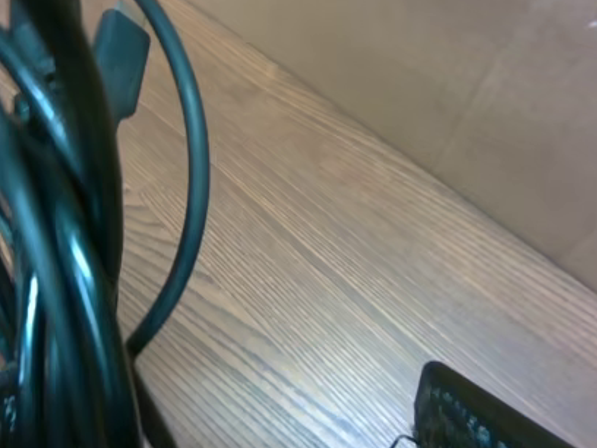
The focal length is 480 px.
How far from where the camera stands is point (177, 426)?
39.8 centimetres

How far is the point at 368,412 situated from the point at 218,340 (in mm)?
143

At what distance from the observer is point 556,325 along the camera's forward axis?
18.43 inches

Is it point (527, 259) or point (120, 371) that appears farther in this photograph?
point (527, 259)

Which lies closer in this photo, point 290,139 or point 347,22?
point 347,22

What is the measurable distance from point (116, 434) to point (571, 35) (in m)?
0.389

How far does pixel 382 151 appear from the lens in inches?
21.85

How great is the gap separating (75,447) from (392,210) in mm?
463

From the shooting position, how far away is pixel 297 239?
19.40 inches

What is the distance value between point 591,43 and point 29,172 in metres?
0.384

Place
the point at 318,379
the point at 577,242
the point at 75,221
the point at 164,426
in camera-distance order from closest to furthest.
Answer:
the point at 75,221 → the point at 164,426 → the point at 318,379 → the point at 577,242

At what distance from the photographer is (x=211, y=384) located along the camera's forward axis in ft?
1.369

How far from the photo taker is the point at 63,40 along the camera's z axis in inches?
2.91

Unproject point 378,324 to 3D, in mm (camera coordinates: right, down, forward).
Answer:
(72, 93, 456)

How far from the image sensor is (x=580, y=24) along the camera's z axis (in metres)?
0.343

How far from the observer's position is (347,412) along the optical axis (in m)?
0.416

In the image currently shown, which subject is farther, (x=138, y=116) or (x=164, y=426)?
(x=138, y=116)

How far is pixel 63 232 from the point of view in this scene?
73 millimetres

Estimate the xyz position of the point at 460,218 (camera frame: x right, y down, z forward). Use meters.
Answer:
(0.166, -0.006, 0.517)

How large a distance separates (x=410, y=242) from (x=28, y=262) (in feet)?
1.490

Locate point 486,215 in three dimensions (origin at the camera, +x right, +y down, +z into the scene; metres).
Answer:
(0.193, -0.009, 0.521)

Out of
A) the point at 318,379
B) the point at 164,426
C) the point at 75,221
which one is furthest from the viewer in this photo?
the point at 318,379

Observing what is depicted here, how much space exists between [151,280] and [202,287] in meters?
0.052
